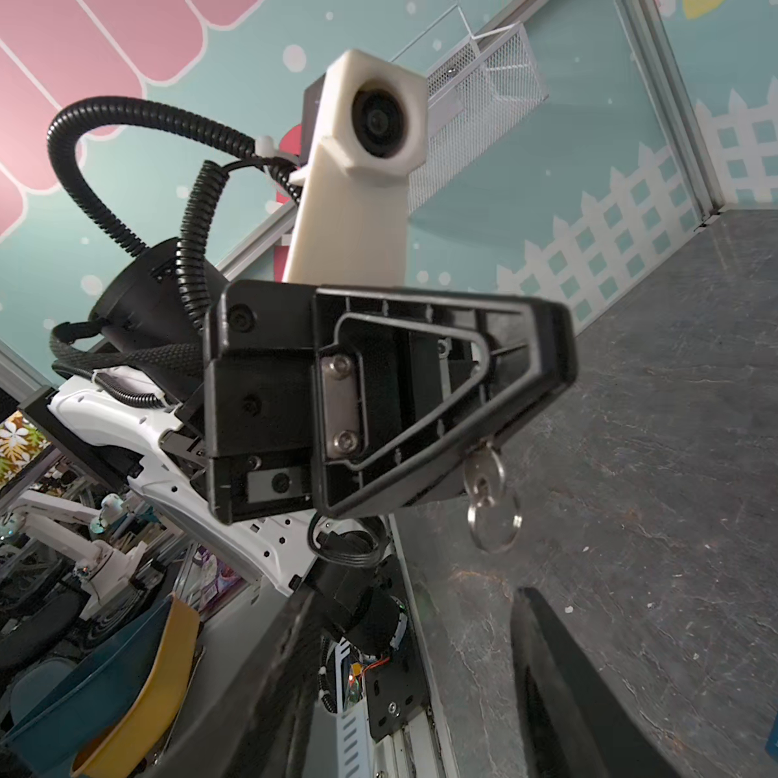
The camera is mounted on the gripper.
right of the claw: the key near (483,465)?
yes
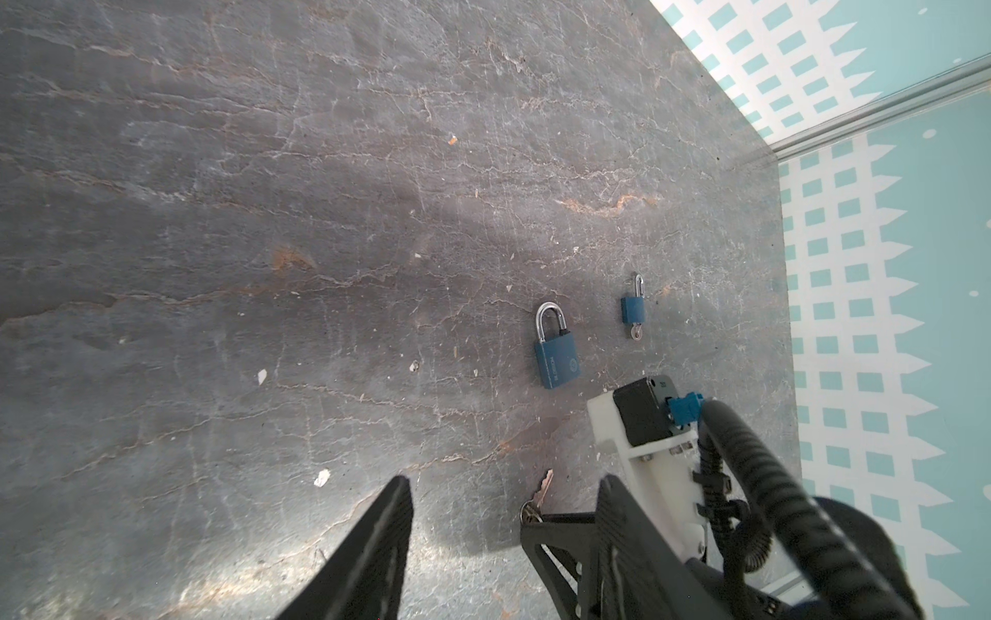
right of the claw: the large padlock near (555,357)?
yes
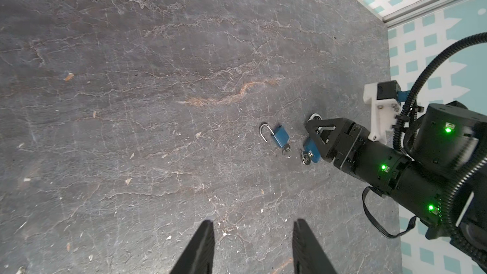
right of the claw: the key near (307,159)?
yes
